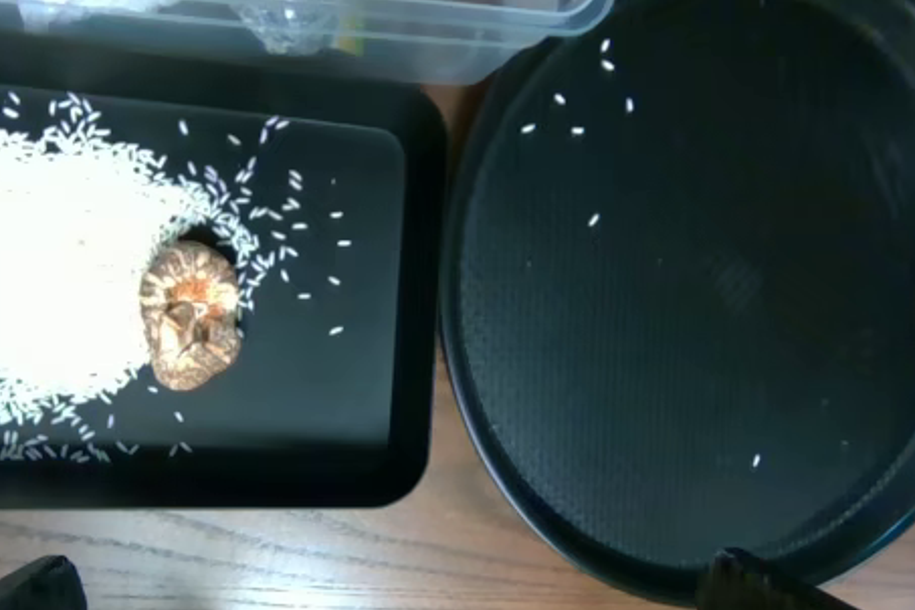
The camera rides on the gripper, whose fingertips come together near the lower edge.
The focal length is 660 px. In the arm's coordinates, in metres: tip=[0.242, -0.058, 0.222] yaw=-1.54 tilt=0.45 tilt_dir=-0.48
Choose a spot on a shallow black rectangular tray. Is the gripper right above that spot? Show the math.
Shallow black rectangular tray: pixel (310, 423)
Where the gripper would land: (281, 395)
Error right in the picture ≈ 0.014 m
Error up in the picture ≈ -0.014 m
Picture right, in the arm's axes = (cos(yaw), sin(yaw)) = (cos(-1.54), sin(-1.54)) = (0.031, -1.000)
Picture up, in the arm's axes = (-sin(yaw), cos(yaw)) = (1.000, 0.031)
Move = error right × picture right + error up × picture up = 0.014 × (0.031, -1.000) + (-0.014) × (1.000, 0.031) = (-0.014, -0.014) m
Target = tip + move = (0.242, -0.058) + (-0.014, -0.014) = (0.228, -0.072) m
Length of the move = √((-0.014)² + (-0.014)²) = 0.01980 m
Lined up (within 0.02 m)? 0.01980 < 0.02, so yes
